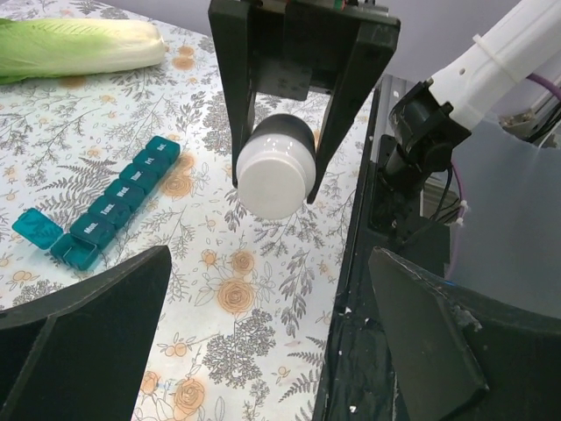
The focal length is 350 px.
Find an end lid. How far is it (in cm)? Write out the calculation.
Position in the image: (37, 229)
Endpoints: (29, 240), (47, 217)
Span in pixels = sqrt((47 - 29)^2 + (240 - 217)^2) = 29 px
Actual span: about 2.8 cm
Distance from the camera = focal length * actual span / span in pixels = 350 * 2.8 / 29 = 33.8 cm
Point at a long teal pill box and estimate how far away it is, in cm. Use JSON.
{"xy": [118, 197], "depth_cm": 39.6}
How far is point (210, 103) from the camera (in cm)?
55.6
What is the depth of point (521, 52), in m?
0.33
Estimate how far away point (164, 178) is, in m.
0.45
